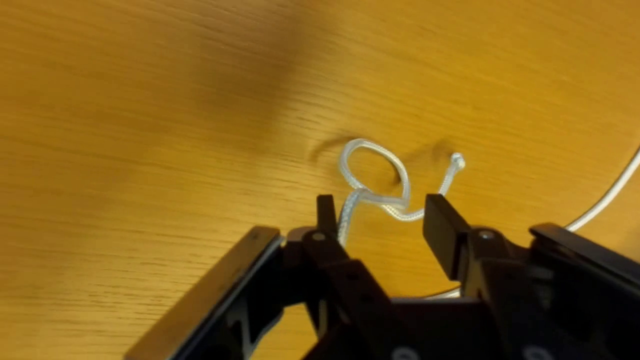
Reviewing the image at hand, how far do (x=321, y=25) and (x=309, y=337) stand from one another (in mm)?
228

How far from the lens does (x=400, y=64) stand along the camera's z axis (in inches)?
10.43

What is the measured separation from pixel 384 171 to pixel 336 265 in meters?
0.183

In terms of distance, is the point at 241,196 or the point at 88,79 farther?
the point at 241,196

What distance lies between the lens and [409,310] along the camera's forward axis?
92mm

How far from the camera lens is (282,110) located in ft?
0.805

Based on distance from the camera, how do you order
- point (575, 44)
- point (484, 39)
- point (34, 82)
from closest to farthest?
point (34, 82)
point (484, 39)
point (575, 44)

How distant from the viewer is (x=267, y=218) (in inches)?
10.10

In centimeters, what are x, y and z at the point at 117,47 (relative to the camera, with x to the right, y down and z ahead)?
(-11.6, -7.7, 21.0)

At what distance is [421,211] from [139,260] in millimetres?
205

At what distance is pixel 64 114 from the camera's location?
0.682ft

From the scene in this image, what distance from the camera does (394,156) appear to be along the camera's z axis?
273 millimetres

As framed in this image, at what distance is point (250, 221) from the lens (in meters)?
0.253

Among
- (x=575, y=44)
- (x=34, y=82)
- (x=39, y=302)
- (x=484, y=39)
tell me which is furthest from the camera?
(x=575, y=44)

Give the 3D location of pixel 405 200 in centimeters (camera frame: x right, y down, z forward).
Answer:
(6.5, 1.5, 28.1)

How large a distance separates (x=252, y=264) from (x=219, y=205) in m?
0.145

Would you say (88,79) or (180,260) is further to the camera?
(180,260)

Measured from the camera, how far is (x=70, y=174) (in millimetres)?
215

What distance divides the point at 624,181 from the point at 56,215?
47.9 centimetres

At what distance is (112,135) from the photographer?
0.217 m

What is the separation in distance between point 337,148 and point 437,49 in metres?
0.106

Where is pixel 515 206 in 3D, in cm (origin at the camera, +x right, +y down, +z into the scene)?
(17.3, 2.3, 32.6)

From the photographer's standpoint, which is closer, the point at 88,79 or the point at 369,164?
the point at 88,79
